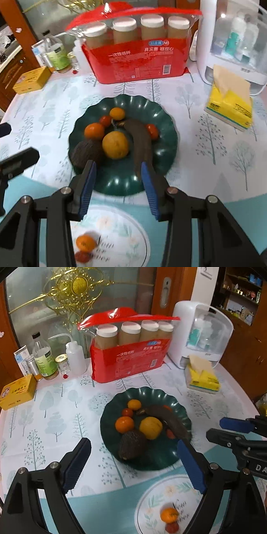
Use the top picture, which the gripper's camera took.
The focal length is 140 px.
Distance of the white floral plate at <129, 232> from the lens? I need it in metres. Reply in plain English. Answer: Its depth is about 0.22 metres.
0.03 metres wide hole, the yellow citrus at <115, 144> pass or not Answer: No
